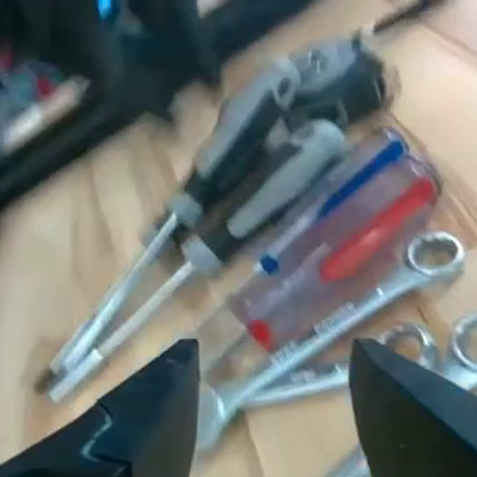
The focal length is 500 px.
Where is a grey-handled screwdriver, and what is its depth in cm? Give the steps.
Location: (313, 148)
Edges: (59, 401), (335, 125)
Size in pixels = sqrt((335 - 59)**2 + (401 - 125)**2) = 390 px
Real size ~ 20.1 cm
Depth = focal length * real size / size in pixels = 500 * 20.1 / 390 = 25.8 cm
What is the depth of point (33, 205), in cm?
42.0
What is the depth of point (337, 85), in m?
0.26
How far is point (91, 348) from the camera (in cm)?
27.0
